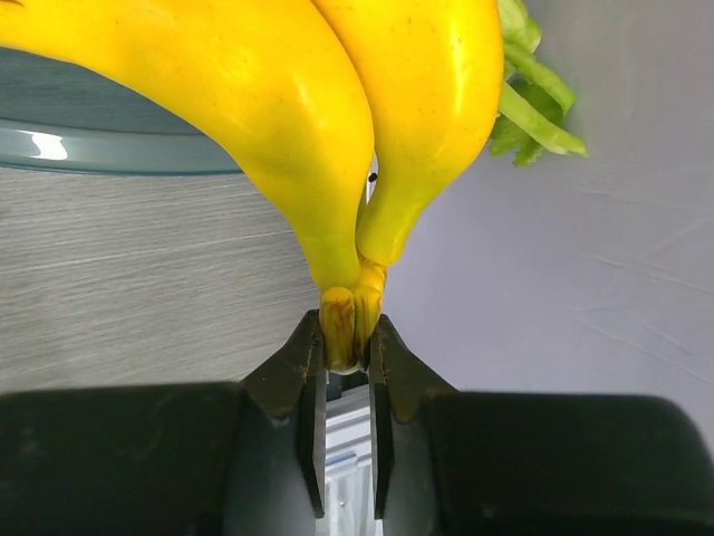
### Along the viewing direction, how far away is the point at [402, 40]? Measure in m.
0.084

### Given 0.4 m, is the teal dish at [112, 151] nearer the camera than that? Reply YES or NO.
YES.

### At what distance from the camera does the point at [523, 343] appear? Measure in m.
0.236

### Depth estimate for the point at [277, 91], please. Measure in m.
0.084

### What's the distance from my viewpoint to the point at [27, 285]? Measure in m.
0.249

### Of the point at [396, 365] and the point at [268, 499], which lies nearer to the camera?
point at [268, 499]

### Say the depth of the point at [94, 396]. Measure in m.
0.034

